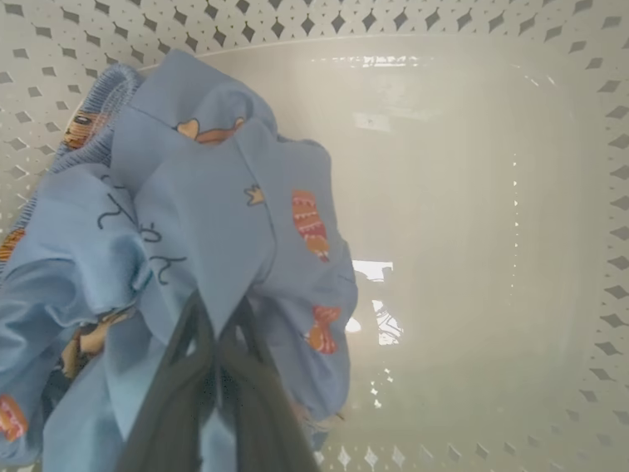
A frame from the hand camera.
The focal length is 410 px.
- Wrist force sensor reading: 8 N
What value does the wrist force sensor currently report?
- 8 N
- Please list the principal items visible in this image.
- Blue printed fabric, a pale perforated basket, and gripper fingers.
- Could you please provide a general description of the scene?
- The camera looks down into a pale, glossy basket with perforated sides. A crumpled light blue cloth with orange and red printed figures lies on the left, while the rest of the basket's floor appears empty. The gripper's fingers extend in from the bottom of the view, over the cloth.
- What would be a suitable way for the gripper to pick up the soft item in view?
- Pinch a raised fold and lift gently.
- Estimate the distance from the camera to point (x=606, y=2).
- The range from the camera to point (x=606, y=2) is 13.8 cm.
